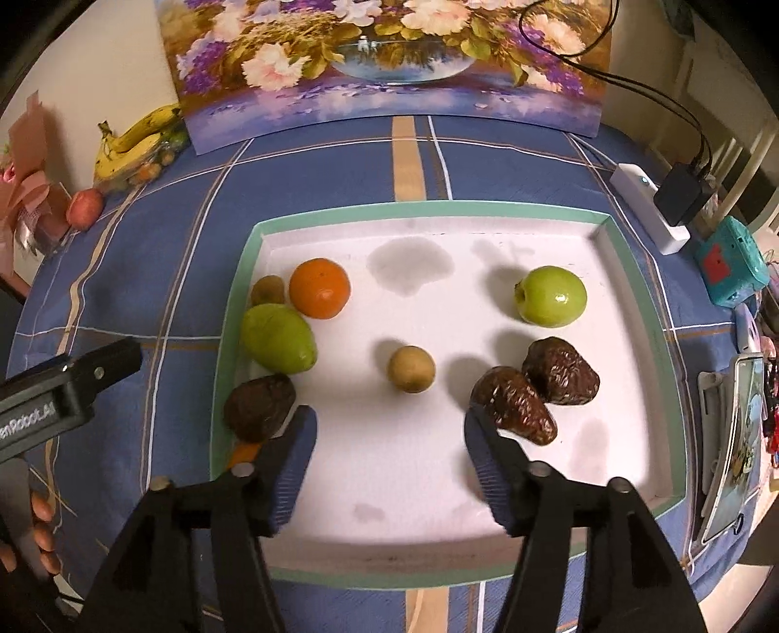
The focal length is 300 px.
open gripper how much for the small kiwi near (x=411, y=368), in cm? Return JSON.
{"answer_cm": 2.7}
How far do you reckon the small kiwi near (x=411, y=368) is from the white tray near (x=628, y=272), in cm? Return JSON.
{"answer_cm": 19.0}
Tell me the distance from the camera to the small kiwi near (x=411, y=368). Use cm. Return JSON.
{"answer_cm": 15.8}
